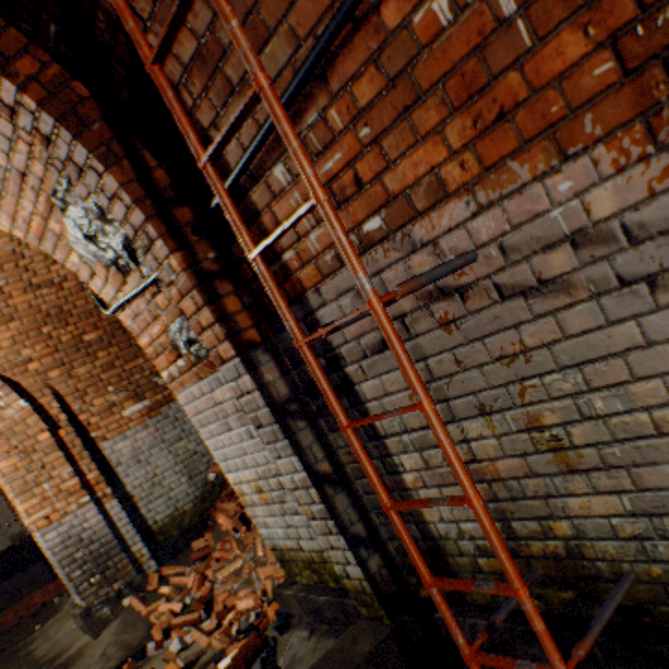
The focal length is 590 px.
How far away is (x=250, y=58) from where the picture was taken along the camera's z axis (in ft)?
5.33

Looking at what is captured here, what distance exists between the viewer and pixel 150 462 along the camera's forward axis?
8.54m

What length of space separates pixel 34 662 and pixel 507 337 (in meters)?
8.89

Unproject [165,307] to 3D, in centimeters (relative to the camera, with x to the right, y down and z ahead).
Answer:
(-97, -14, 376)

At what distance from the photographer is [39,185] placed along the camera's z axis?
147 inches

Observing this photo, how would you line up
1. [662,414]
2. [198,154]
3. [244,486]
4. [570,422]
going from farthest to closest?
[244,486] > [198,154] > [570,422] > [662,414]

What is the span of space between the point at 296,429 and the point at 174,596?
5578 millimetres

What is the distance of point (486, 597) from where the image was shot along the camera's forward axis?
8.45 feet

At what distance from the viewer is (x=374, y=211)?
2146 mm

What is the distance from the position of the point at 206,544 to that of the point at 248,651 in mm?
4287

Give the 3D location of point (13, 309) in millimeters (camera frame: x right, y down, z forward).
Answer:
(-3704, -238, 7728)

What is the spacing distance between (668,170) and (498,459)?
3.96 feet

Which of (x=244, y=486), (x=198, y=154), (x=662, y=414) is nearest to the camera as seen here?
(x=662, y=414)

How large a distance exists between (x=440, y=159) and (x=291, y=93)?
1.89 feet

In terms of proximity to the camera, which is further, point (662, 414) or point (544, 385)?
point (544, 385)

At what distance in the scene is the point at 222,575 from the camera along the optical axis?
693 cm

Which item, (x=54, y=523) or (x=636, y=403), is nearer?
(x=636, y=403)

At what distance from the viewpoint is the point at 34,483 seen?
25.3 feet

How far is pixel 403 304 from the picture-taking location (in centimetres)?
223

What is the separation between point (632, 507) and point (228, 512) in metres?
6.35

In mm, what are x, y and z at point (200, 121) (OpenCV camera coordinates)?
(-513, -844, 2595)

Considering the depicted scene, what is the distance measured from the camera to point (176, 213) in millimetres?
2943

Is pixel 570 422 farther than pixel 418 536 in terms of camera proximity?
No
